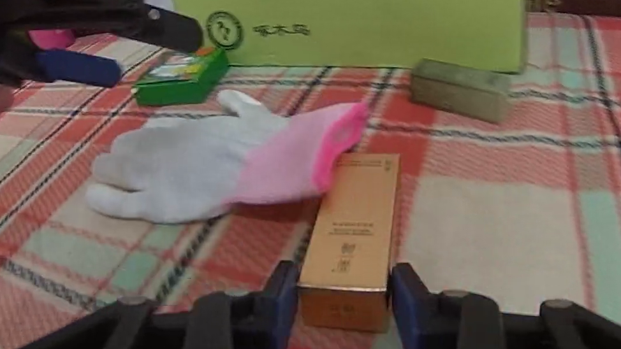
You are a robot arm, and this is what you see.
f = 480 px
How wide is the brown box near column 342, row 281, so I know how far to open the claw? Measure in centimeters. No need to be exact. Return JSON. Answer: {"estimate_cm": 3}
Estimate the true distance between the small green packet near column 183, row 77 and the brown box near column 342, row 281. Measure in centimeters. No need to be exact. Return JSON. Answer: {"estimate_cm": 25}
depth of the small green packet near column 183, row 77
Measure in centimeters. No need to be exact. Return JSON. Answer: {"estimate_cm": 34}
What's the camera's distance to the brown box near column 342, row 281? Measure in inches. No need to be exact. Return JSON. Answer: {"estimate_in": 5}
